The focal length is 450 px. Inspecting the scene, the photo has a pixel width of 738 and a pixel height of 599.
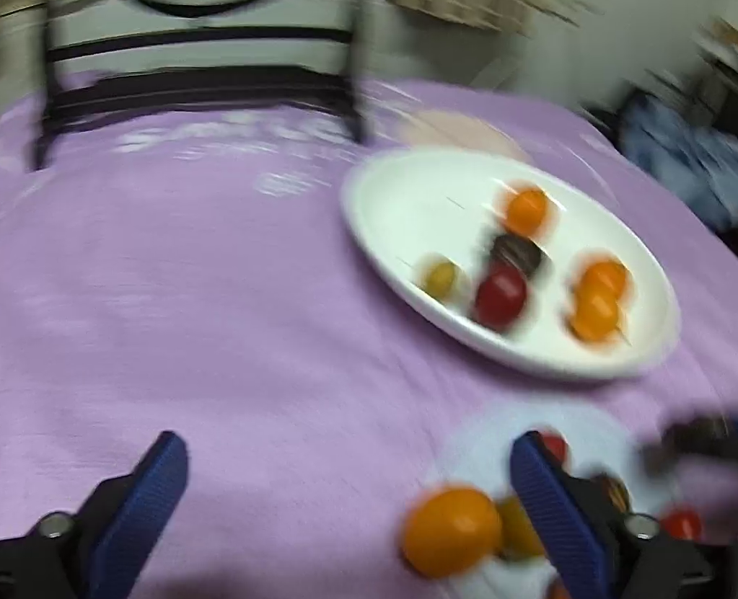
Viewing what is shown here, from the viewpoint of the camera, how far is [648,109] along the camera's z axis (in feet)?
3.243

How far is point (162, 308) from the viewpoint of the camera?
0.233 m

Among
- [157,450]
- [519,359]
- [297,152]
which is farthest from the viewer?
[297,152]

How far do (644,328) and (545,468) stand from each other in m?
0.241

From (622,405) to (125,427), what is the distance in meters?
0.275

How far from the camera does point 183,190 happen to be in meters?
0.323

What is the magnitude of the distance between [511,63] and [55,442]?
1.352 m

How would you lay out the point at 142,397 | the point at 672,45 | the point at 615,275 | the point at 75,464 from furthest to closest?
the point at 672,45 > the point at 615,275 > the point at 142,397 > the point at 75,464

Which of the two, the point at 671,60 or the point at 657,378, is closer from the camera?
the point at 657,378

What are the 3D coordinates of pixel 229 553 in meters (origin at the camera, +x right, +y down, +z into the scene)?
(-0.054, 0.100, 0.147)

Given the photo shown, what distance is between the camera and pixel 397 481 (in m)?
0.185

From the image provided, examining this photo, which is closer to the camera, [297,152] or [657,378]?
[657,378]

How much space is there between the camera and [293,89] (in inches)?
17.85

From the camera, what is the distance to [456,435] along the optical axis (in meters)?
0.207

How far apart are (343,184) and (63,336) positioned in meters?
0.248

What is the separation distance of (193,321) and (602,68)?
59.86 inches

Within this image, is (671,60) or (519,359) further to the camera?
(671,60)

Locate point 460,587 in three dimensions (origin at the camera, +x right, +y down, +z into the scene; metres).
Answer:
(0.039, 0.117, 0.150)

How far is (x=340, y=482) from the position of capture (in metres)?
0.180

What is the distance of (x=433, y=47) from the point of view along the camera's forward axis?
105.3cm

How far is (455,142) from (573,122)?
314mm

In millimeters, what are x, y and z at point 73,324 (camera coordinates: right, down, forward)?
(-165, 13, 209)

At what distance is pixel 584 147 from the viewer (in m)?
0.546
